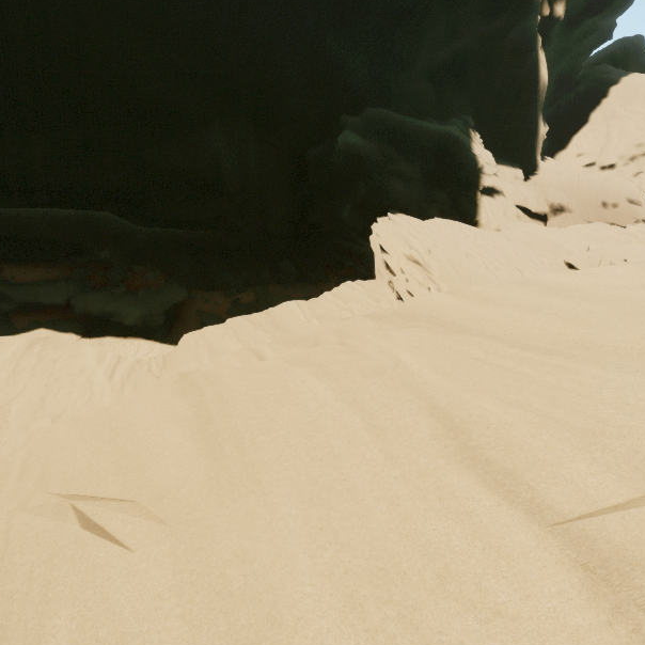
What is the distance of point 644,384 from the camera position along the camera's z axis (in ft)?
8.52

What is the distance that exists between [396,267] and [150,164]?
45.0 ft

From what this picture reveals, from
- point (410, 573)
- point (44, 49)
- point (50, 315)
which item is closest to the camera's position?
point (410, 573)

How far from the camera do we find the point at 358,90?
925 inches

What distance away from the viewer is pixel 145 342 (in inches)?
792

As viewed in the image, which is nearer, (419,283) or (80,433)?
(80,433)

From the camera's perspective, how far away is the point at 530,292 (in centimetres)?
451

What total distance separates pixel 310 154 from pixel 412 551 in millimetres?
24912

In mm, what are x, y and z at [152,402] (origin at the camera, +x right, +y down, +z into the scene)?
(-2333, 1085, 4714)

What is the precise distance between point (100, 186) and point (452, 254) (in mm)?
16638

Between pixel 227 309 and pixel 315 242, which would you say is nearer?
pixel 227 309

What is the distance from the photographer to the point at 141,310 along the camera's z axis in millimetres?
20374

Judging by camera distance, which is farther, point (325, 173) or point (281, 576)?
point (325, 173)

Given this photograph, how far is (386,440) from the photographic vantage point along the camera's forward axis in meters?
2.84

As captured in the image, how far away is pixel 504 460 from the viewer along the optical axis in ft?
7.86

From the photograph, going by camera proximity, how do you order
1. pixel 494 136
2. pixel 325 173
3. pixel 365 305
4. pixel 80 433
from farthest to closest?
pixel 494 136 → pixel 325 173 → pixel 365 305 → pixel 80 433

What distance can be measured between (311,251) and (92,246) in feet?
48.3

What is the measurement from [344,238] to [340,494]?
82.1 ft

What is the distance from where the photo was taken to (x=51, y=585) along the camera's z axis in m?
2.73

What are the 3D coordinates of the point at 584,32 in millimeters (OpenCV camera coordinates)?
(30886, -34192, 39588)

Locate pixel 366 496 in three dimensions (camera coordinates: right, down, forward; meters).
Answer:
(0.34, 1.31, 2.61)

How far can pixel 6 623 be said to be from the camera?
2670mm

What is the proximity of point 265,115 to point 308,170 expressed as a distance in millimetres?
4404
